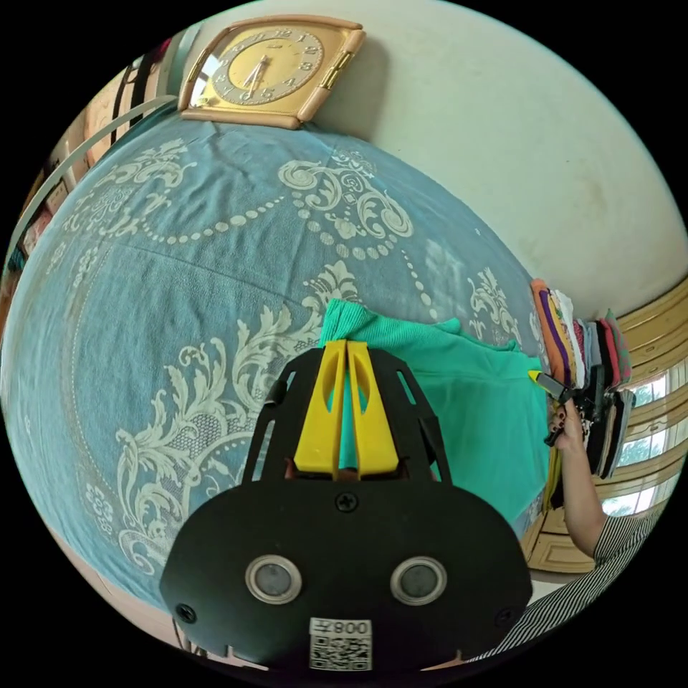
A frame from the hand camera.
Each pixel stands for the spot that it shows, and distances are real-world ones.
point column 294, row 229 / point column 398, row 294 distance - 188 mm
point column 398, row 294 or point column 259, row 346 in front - point column 259, row 346
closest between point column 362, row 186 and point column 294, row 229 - point column 294, row 229
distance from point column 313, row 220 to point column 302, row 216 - 19 mm
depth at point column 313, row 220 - 276 mm
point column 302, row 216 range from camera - 270 mm
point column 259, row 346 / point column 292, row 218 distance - 205 mm
